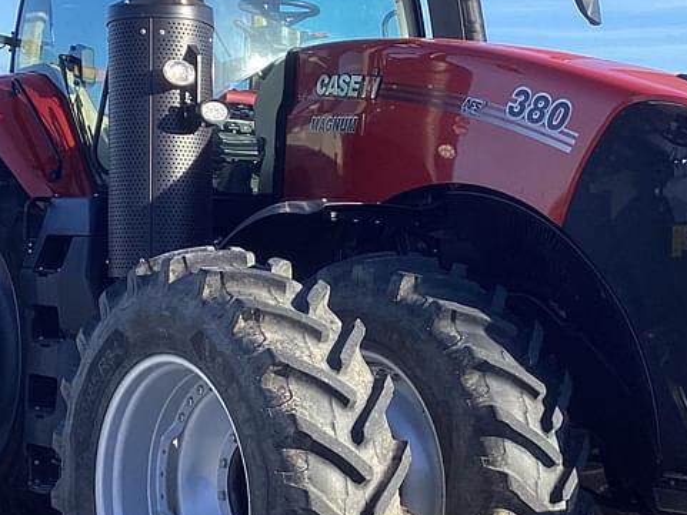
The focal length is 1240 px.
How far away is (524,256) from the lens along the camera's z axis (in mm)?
3480

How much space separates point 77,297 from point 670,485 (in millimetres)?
2097

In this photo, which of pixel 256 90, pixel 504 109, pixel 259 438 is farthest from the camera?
pixel 256 90

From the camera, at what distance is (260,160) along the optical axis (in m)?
4.08

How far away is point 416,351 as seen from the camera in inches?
121

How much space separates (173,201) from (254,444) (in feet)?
4.05

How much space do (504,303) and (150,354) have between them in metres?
0.93

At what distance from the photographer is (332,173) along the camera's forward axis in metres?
3.75

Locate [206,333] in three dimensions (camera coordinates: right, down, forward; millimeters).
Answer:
(-328, 181, 2955)

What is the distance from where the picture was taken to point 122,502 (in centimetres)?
332

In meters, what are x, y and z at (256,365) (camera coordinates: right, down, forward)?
(-0.20, 0.25, 2.81)

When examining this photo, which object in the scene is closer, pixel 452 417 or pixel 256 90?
pixel 452 417

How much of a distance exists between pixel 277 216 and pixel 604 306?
1.01m

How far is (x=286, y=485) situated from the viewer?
269cm

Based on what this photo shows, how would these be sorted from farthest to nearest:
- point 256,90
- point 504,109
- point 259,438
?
point 256,90
point 504,109
point 259,438

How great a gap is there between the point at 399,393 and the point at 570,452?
447 millimetres

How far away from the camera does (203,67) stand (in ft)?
12.7

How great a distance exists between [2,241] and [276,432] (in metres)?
2.45

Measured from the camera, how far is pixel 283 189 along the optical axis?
396cm

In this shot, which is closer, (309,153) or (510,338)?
(510,338)

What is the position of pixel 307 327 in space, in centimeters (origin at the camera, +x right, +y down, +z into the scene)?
(-8, 16, 288)

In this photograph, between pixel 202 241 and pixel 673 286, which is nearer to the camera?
pixel 673 286

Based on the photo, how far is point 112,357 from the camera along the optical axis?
327 cm
